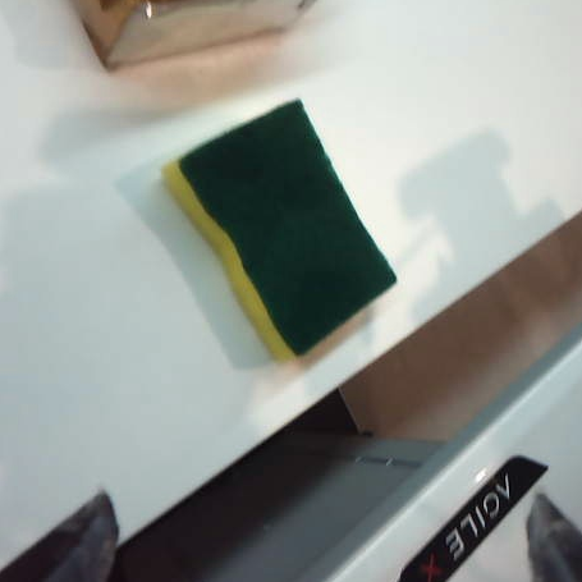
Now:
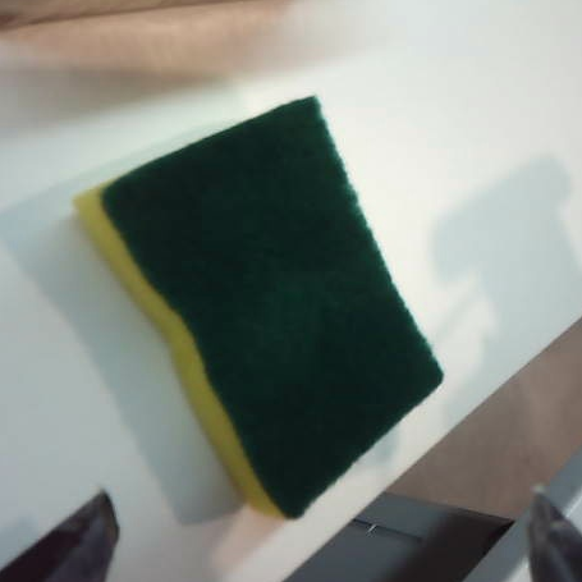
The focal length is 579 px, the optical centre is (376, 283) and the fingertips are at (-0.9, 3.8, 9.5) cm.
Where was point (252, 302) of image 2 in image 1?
[269, 227]
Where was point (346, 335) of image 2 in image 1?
[328, 249]
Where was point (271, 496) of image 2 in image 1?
[287, 342]
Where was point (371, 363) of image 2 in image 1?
[346, 267]
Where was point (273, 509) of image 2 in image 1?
[289, 353]
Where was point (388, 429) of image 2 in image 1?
[359, 308]
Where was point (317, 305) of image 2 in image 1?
[309, 230]
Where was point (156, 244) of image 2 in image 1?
[210, 190]
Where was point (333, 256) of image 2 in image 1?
[317, 200]
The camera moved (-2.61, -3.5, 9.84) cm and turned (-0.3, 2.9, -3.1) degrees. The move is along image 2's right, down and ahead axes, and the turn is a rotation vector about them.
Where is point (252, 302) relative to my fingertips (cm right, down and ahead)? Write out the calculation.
Match in image 1: (269, 227)
Lens distortion: small
Without the rotation = (269, 227) rotated by (0.3, -2.9, 3.1) degrees = (242, 217)
Shift in y = 217 - 302 = -85 px
Pixels from centre = 217 - 283 = -66 px
Depth = (focal length × move down - pixels from centre × move ahead) / shift = (579 × (-3.5) - (-66) × 9.84) / (-85) = (-2026.5 - (-649.44)) / (-85) = -1377.06 / (-85) = 16.2 cm
Right of the camera = (x - centre x) × depth / focal length = (252 - 376) × 16.2 / 579 = -3.5 cm
Down from the camera = (y - centre y) × depth / focal length = (302 - 283) × 16.2 / 579 = 0.5 cm
From the fingertips = (right, down, depth) - fingertips = (-3.5, 0.5, 16.2) - (-0.9, 3.8, 9.5) = (-2.6, -3.3, 6.7) cm
Between the fingers? no
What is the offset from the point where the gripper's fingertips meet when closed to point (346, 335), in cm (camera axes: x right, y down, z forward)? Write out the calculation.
Match in image 1: (328, 249)
Lens distortion: small
Without the rotation = (328, 249) rotated by (0.3, -2.9, 3.1) degrees = (300, 242)
Shift in y = 242 - 335 = -93 px
Pixels from centre = 242 - 283 = -41 px
Depth = (focal length × move down - pixels from centre × move ahead) / shift = (579 × (-3.5) - (-41) × 9.84) / (-93) = (-2026.5 - (-403.44)) / (-93) = -1623.06 / (-93) = 17.5 cm
Right of the camera = (x - centre x) × depth / focal length = (346 - 376) × 17.5 / 579 = -0.9 cm
Down from the camera = (y - centre y) × depth / focal length = (335 - 283) × 17.5 / 579 = 1.6 cm
From the fingertips = (right, down, depth) - fingertips = (-0.9, 1.6, 17.5) - (-0.9, 3.8, 9.5) = (0.0, -2.2, 8.0) cm
Between the fingers? no
